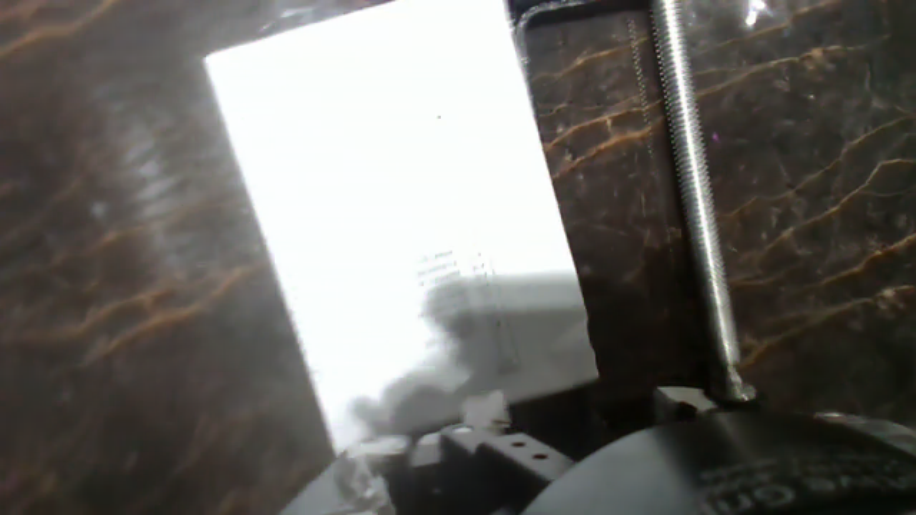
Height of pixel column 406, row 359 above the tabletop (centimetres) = 0.0
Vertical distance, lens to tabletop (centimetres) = 34.6
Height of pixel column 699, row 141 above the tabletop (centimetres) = 1.6
